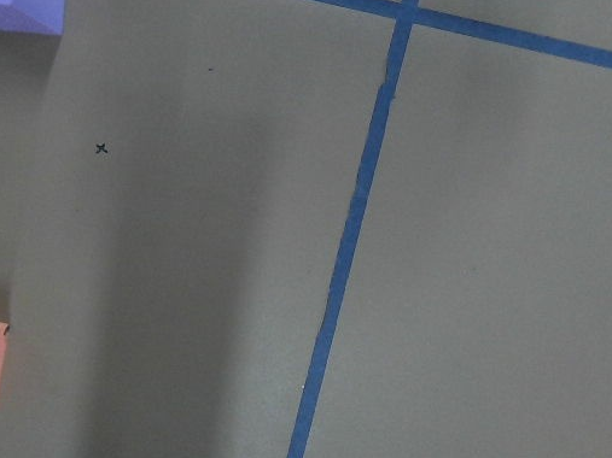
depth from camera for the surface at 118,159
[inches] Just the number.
13.7
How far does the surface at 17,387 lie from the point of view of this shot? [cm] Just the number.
35.9
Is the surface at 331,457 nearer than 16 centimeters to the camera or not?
No
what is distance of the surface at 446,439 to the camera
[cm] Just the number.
36.2
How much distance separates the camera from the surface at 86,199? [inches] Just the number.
13.7
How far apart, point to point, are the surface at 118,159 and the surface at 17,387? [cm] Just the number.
16.2
